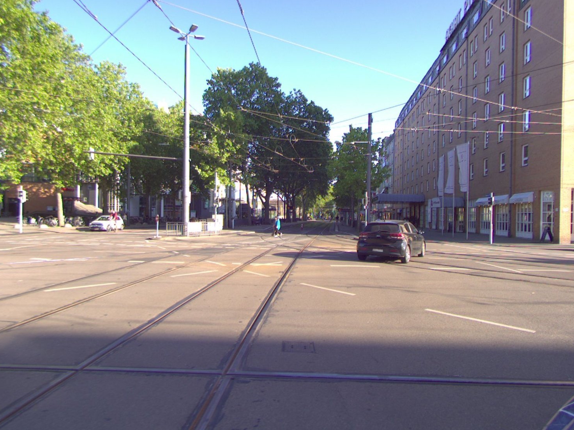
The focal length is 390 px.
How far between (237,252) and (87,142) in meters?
27.9

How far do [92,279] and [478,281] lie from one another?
28.1 ft

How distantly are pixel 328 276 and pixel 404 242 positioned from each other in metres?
4.84

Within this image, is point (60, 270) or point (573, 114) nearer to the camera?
point (60, 270)

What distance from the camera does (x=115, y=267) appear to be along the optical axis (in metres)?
9.79

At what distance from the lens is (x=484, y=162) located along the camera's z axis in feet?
139

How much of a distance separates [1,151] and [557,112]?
4285cm

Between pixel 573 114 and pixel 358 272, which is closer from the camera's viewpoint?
pixel 358 272

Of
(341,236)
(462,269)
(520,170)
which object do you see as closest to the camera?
(462,269)

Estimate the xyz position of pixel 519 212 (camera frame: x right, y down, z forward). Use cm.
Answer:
(2013, -20, 3512)

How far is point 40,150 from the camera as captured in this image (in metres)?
31.0

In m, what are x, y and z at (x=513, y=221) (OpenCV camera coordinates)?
(19.83, 0.56, 35.57)

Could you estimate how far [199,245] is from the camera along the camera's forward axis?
17.6 metres

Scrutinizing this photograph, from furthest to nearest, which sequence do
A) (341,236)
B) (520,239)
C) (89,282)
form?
(520,239), (341,236), (89,282)

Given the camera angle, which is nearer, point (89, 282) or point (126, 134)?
point (89, 282)

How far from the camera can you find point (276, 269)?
33.5ft

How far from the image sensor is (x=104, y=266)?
9863mm

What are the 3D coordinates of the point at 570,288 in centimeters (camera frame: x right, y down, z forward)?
(602, 150, 867)

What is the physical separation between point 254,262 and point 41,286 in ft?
19.4

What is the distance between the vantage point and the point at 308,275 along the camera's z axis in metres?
9.28

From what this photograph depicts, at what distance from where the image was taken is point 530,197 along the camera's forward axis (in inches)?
1271

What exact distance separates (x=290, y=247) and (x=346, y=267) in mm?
6301

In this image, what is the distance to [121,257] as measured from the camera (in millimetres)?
11829
